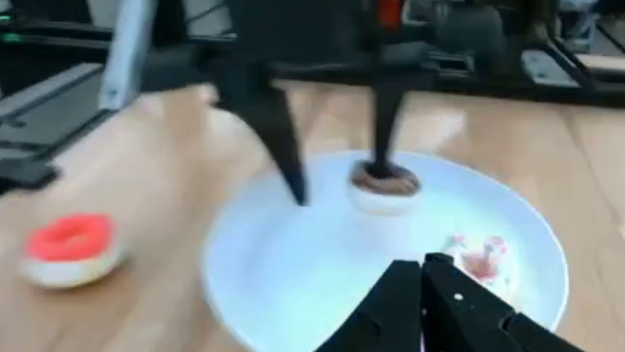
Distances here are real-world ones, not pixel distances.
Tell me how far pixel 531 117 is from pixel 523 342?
0.43 m

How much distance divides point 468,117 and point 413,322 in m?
0.40

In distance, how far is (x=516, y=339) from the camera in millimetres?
60

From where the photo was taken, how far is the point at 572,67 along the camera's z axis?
0.45m

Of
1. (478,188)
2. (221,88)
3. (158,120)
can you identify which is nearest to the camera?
(221,88)

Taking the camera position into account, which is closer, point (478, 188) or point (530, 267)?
point (530, 267)

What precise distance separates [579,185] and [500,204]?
95 millimetres

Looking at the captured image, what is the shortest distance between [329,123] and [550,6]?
23.9cm

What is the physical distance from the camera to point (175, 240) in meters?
0.29

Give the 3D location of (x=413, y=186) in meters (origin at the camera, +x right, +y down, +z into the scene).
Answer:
(0.056, 0.006, 0.253)

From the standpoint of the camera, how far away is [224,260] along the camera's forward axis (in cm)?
25.0

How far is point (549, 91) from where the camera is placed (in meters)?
0.45

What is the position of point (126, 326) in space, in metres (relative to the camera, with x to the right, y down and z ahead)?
(-0.089, 0.074, 0.238)

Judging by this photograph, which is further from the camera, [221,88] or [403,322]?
[221,88]

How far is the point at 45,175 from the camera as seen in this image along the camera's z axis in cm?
35.3

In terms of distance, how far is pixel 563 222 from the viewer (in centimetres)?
29.2

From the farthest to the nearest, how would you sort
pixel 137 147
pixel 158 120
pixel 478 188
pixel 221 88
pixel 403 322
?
pixel 158 120
pixel 137 147
pixel 478 188
pixel 221 88
pixel 403 322

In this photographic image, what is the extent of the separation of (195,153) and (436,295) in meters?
0.33

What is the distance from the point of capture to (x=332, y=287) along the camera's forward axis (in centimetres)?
23.7

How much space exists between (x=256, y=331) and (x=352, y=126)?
25.0cm

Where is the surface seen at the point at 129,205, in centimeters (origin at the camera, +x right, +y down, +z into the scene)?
(-12.0, 2.0, 32.8)

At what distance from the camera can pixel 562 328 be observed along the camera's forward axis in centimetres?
21.6
